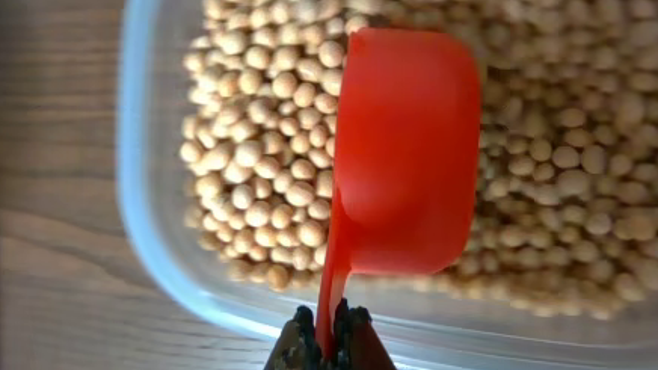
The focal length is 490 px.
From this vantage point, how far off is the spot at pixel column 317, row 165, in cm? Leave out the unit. 13.6
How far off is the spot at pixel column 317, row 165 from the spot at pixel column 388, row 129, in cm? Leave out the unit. 4.2
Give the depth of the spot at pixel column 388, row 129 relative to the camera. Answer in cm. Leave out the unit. 9.7
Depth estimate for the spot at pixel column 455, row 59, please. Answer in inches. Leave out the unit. 4.2
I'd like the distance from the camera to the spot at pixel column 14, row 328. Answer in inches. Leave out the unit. 9.5
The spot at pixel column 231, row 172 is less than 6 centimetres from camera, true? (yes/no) No
